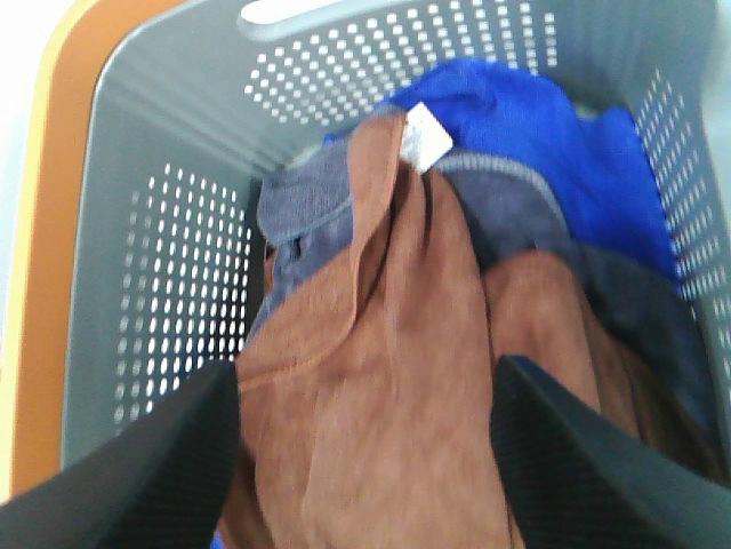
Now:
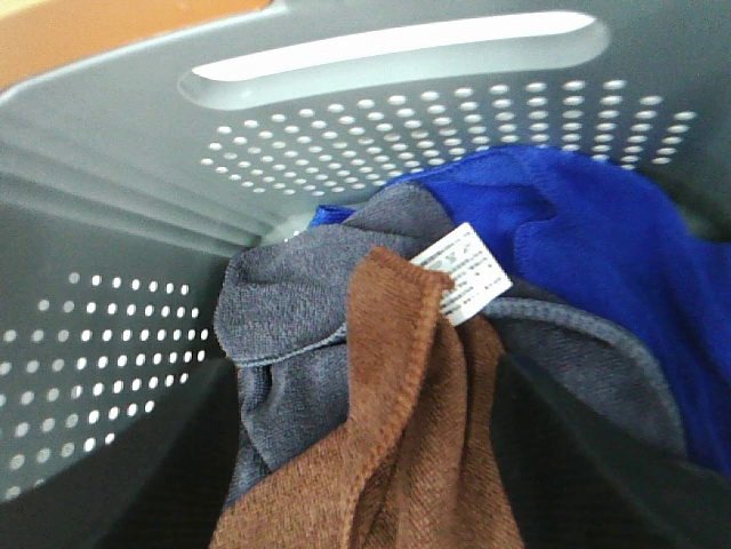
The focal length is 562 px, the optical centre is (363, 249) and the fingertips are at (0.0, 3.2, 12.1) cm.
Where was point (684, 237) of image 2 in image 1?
[573, 116]
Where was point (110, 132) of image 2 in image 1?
[191, 60]
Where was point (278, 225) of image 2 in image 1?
[296, 156]
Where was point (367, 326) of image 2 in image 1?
[361, 165]
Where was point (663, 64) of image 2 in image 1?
out of view
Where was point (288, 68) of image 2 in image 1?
[301, 11]
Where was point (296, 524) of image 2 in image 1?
[325, 302]
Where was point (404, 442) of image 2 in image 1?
[385, 223]
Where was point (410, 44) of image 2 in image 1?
out of view
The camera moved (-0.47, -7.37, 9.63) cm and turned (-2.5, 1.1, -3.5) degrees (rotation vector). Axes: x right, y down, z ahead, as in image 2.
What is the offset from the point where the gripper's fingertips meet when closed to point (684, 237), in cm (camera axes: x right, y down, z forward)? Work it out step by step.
Same point in image 1: (573, 116)
Lens distortion: small
With the camera's turn undone = (573, 116) rotated by (2.5, -1.1, 3.5) degrees = (571, 104)
Parallax in y = 104 - 237 = -133 px
Pixels from centre = 104 - 249 = -145 px
Depth = (focal length * move down - pixels from centre * move ahead) / parallax = (562 * (-7.37) - (-145) * 9.63) / (-133) = (-4141.94 - (-1396.35)) / (-133) = -2745.59 / (-133) = 20.6 cm
Right of the camera: about 11.6 cm
Down from the camera: about -0.4 cm
Offset = (right, down, depth) - fingertips = (11.6, -0.4, 20.6) - (0.0, 3.2, 12.1) = (11.6, -3.6, 8.5) cm
Between the fingers? no
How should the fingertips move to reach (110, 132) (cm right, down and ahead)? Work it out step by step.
Same point in image 1: (191, 60)
Lens distortion: small
With the camera's turn undone = (191, 60) rotated by (2.5, -1.1, 3.5) degrees = (189, 20)
Parallax in y = 20 - 132 = -112 px
Pixels from centre = 20 - 249 = -229 px
Depth = (focal length * move down - pixels from centre * move ahead) / parallax = (562 * (-7.37) - (-229) * 9.63) / (-112) = (-4141.94 - (-2205.27)) / (-112) = -1936.67 / (-112) = 17.3 cm
Right of the camera = (x - centre x) * depth / focal length = (110 - 363) * 17.3 / 562 = -7.8 cm
Down from the camera = (y - centre y) * depth / focal length = (132 - 249) * 17.3 / 562 = -3.6 cm
Offset = (right, down, depth) - fingertips = (-7.8, -3.6, 17.3) - (0.0, 3.2, 12.1) = (-7.8, -6.8, 5.2) cm
Between the fingers? no
